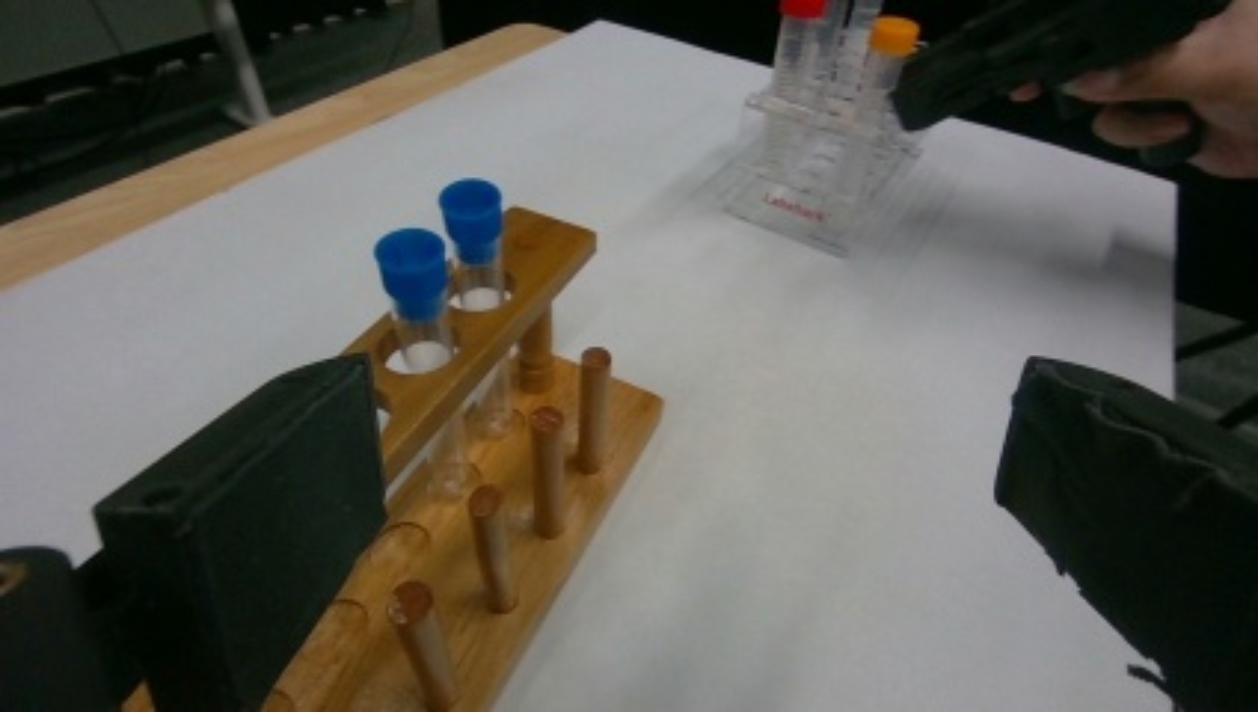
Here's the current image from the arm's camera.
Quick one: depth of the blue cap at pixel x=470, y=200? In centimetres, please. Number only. 17.0
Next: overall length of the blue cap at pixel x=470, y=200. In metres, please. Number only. 0.022
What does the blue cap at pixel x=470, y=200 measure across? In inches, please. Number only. 0.6
